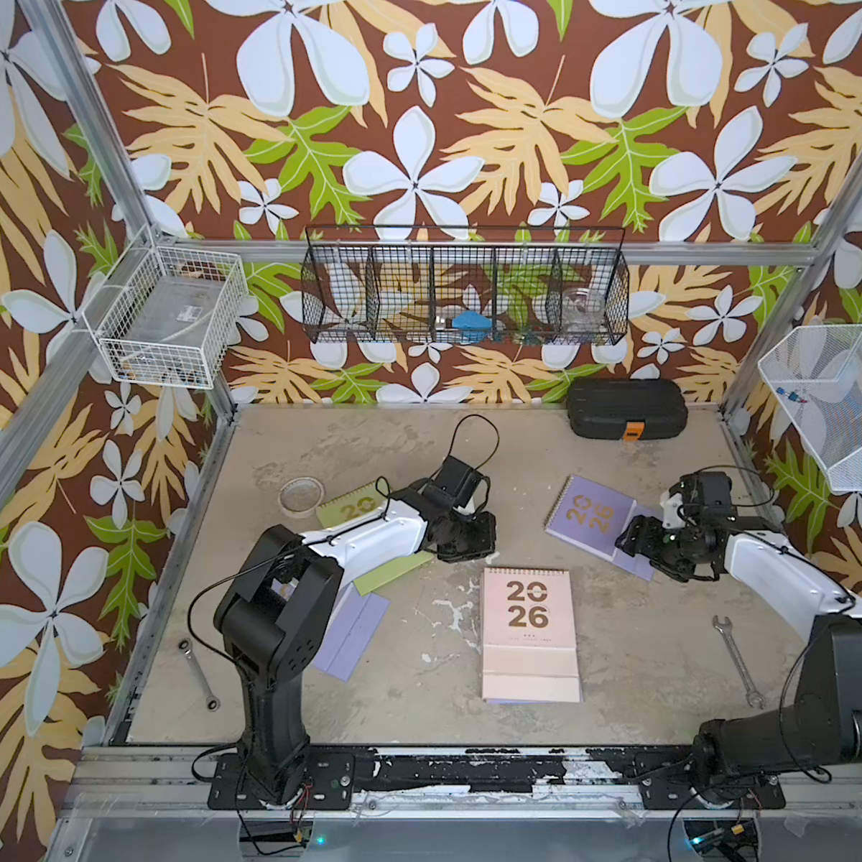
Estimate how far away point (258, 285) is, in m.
1.029
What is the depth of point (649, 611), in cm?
92.2
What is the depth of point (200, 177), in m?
0.868
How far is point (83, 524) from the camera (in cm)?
79.3
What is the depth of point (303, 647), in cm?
50.8
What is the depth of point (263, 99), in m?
0.779
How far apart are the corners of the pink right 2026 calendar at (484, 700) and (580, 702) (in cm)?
14.9
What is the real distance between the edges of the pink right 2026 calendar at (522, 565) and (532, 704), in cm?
22.1
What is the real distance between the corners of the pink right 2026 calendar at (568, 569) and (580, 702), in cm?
21.2
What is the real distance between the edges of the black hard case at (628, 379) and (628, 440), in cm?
16.2
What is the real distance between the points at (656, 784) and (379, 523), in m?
0.556
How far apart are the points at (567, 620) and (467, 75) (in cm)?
84.6
